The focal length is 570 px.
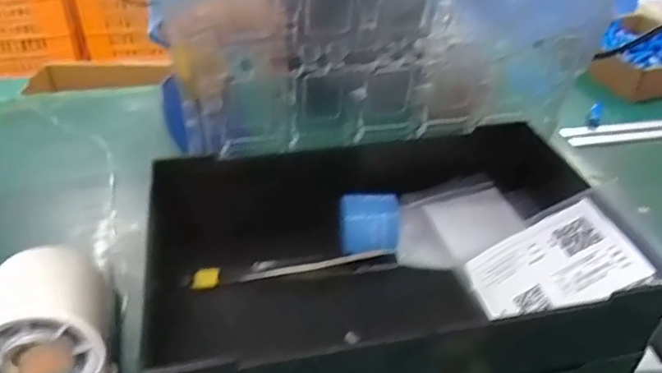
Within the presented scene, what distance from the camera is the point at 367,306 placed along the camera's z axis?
1.112 ft

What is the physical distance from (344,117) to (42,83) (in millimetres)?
617

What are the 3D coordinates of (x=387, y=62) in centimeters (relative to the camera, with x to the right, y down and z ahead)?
(3.3, -7.4, 34.0)

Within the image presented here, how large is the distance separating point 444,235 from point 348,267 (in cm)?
6.5

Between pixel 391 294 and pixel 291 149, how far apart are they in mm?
115

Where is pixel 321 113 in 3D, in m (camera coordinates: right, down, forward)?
(-0.006, -0.046, 0.364)

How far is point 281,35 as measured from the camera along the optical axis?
314mm

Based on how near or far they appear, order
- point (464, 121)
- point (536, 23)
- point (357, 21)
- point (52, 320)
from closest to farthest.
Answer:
point (52, 320)
point (357, 21)
point (536, 23)
point (464, 121)

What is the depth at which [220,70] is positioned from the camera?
32.3 cm

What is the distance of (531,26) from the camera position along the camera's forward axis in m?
0.354

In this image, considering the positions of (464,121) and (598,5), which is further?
(464,121)

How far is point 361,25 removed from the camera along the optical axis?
319 millimetres

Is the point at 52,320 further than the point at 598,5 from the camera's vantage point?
No

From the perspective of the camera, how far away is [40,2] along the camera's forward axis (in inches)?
62.58

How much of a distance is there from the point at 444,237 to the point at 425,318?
5.6 centimetres

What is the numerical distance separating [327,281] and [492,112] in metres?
0.165

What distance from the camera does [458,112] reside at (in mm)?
388

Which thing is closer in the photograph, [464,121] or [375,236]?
[375,236]

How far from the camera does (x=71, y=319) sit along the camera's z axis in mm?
283

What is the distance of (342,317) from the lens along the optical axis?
1.096 ft

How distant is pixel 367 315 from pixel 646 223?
158 mm

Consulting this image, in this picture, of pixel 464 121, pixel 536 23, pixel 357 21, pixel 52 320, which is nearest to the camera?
pixel 52 320

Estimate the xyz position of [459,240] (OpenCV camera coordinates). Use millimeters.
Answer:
(80, 34, 358)
